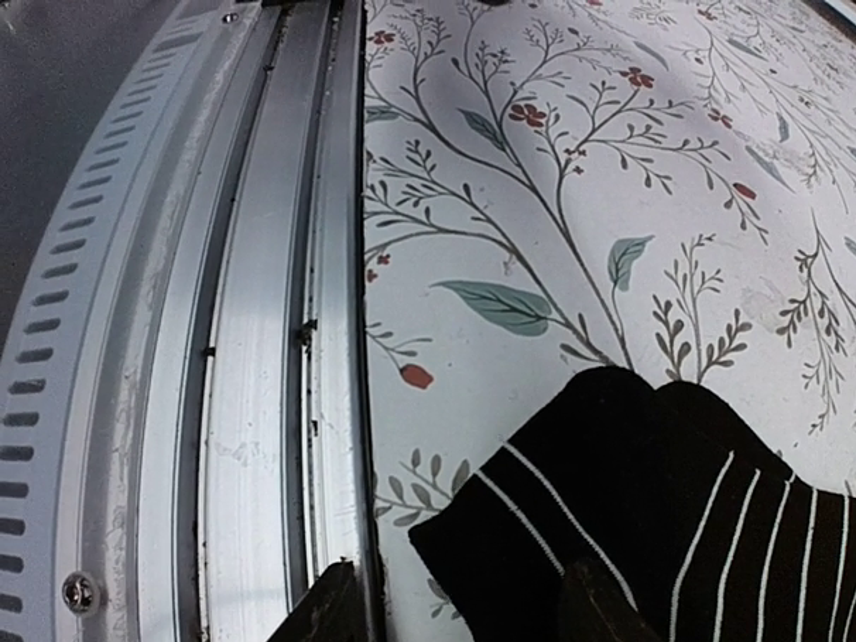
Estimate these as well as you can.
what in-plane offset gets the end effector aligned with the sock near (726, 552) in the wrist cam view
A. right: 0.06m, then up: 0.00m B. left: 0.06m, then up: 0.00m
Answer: A
